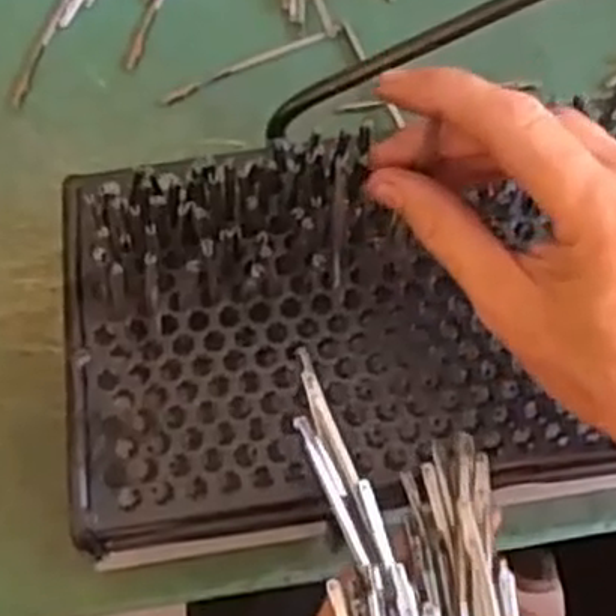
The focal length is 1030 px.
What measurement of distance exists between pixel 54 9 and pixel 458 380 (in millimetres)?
312

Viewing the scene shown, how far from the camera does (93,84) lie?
1.735ft

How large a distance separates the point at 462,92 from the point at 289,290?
129 millimetres

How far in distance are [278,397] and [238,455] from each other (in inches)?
1.00

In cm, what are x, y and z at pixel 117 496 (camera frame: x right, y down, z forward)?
(-6.7, 6.6, 37.4)

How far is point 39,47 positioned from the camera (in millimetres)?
535

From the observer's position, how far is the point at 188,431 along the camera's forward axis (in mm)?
381

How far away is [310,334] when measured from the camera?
1.277 ft

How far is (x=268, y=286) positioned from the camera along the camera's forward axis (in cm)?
39.5

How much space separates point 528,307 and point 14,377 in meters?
0.268

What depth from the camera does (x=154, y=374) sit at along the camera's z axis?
15.25 inches

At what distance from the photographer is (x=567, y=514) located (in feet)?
1.485

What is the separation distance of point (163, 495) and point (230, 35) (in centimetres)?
26.7

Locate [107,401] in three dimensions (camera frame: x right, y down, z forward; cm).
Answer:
(-7.4, 3.4, 38.4)

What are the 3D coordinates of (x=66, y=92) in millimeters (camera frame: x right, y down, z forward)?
(-126, -113, 527)

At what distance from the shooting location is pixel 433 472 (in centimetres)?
35.8

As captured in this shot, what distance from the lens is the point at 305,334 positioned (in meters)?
0.389
